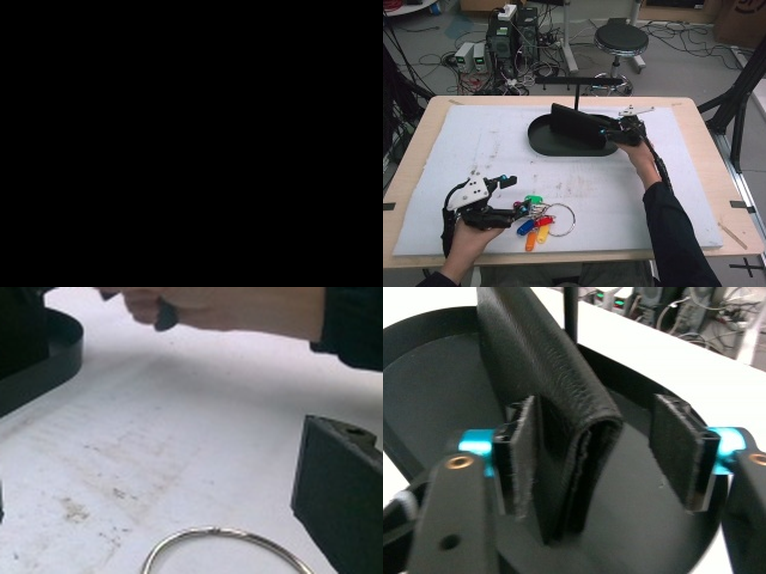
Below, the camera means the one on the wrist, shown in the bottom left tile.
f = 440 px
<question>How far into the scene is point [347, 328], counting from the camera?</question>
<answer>The depth is 370 mm.</answer>
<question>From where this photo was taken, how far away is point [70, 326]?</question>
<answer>Approximately 423 mm.</answer>
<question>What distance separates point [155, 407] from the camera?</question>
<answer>Estimated at 357 mm.</answer>
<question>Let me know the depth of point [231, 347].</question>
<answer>Maybe 492 mm.</answer>
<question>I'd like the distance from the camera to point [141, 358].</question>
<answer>Point [141, 358] sits about 433 mm away.</answer>
